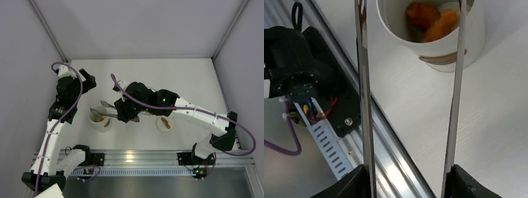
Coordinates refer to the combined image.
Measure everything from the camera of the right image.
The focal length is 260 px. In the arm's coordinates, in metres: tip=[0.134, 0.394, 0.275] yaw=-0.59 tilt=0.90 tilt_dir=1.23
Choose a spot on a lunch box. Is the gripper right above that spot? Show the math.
Lunch box: pixel (421, 49)
Where the gripper would land: (460, 144)
Error right in the image ≈ -0.027 m
Error up in the image ≈ 0.107 m
Image right, in the arm's axes = (cos(yaw), sin(yaw)) = (cos(-0.59), sin(-0.59)) = (0.831, -0.556)
Image up, in the arm's axes = (-sin(yaw), cos(yaw)) = (0.556, 0.831)
Move = error right * image right + error up * image up = -0.027 * (0.831, -0.556) + 0.107 * (0.556, 0.831) = (0.037, 0.104) m
Goal = tip + move = (0.134, 0.394) + (0.037, 0.104) = (0.171, 0.498) m
Distance to move = sqrt(0.037^2 + 0.104^2) = 0.110 m
Lined up (within 0.02 m)? 0.110 >= 0.02, so no
